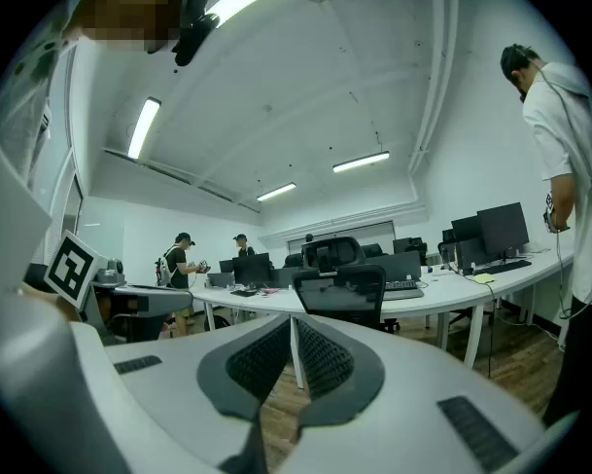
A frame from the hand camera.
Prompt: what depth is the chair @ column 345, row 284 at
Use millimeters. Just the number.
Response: 700

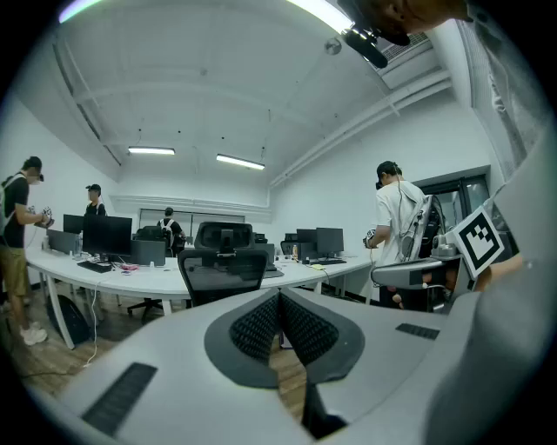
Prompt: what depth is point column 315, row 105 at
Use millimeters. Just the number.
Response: 1924

